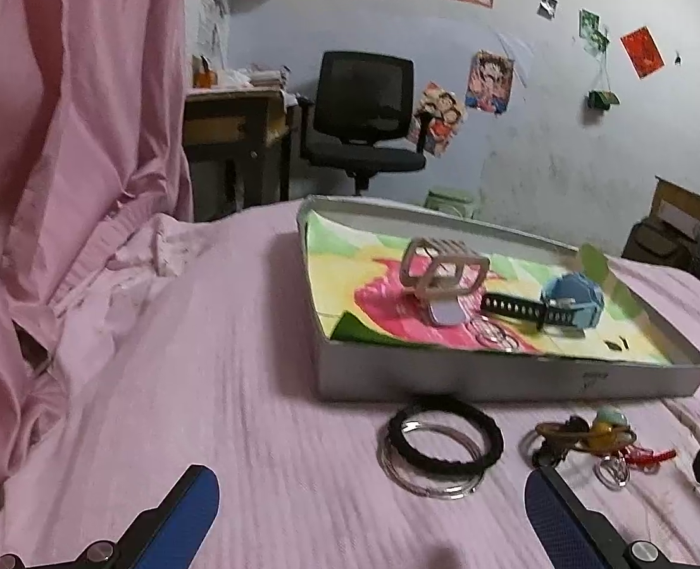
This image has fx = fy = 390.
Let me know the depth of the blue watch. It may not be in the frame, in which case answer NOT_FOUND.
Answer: around 28.1 cm
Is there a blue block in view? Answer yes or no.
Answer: no
